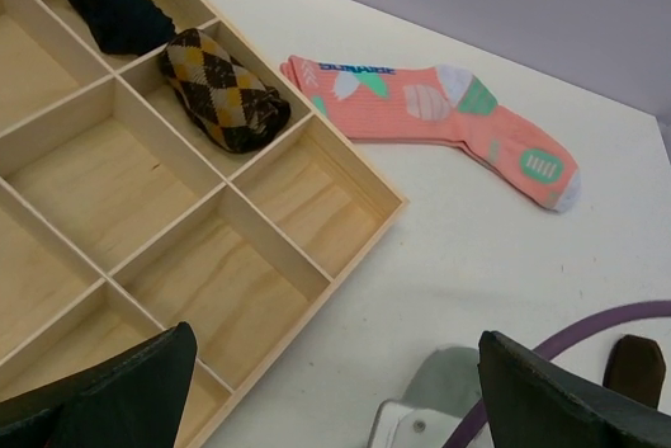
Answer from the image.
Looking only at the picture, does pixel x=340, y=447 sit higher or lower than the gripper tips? Lower
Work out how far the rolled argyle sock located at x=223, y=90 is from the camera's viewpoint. 377 millimeters
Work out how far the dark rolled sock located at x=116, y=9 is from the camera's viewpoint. 379 millimeters
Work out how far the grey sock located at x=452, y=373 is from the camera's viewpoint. 455 millimeters
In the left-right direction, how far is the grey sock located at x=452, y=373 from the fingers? Right: 93 millimeters
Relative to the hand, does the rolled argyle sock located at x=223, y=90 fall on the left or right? Left
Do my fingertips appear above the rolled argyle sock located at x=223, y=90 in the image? No
